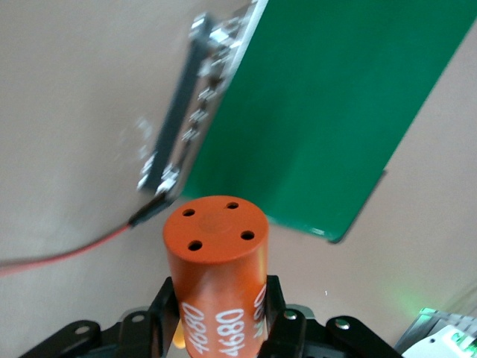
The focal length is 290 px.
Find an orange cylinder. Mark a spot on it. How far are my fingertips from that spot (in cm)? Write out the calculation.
Where the fingertips would meet: at (222, 291), depth ≈ 16.4 cm
Orange cylinder: at (216, 235), depth ≈ 11.6 cm
Forward = object depth - fingertip depth = 11.6 - 16.4 = -4.8 cm
Right of the fingertips ≈ 0.1 cm
Down from the fingertips ≈ -4.1 cm
Distance = sqrt(forward^2 + right^2 + down^2) = sqrt((-4.8)^2 + 0.1^2 + (-4.1)^2) = 6.3 cm
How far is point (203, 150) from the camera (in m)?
0.19
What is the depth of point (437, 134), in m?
0.33
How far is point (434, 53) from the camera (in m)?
0.20
